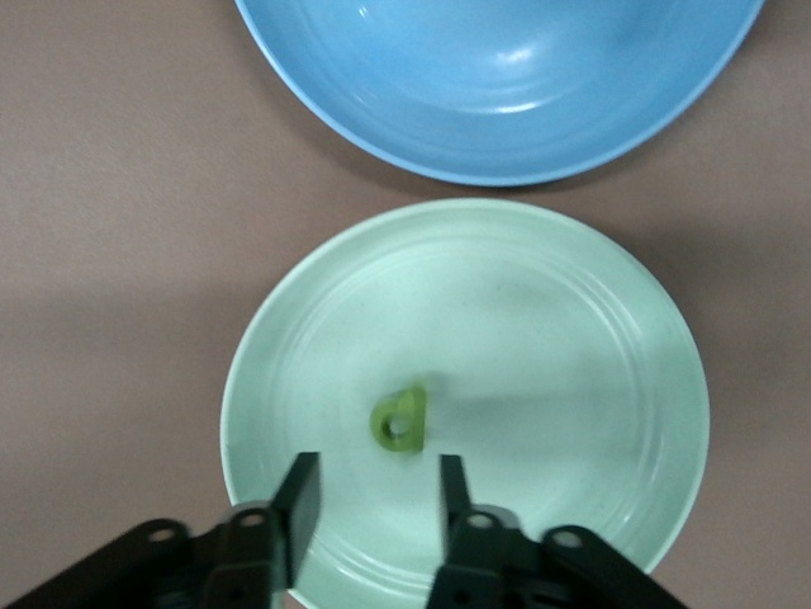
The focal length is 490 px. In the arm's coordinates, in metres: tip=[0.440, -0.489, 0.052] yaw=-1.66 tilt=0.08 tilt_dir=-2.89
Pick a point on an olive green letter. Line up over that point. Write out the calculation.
Olive green letter: at (402, 421)
Where the gripper would land: (382, 445)
Error right in the image ≈ 0.009 m
Error up in the image ≈ 0.008 m
Image right, in the arm's axes = (cos(yaw), sin(yaw)) = (cos(-1.66), sin(-1.66)) = (-0.089, -0.996)
Image up, in the arm's axes = (-sin(yaw), cos(yaw)) = (0.996, -0.089)
Move = error right × image right + error up × image up = 0.009 × (-0.089, -0.996) + 0.008 × (0.996, -0.089) = (0.007, -0.010) m
New position = tip + move = (0.440, -0.489) + (0.007, -0.010) = (0.447, -0.499) m
Length of the move = √(0.007² + (-0.010)²) = 0.012 m
Lined up before moving (within 0.02 m)? 0.012 < 0.02, so yes
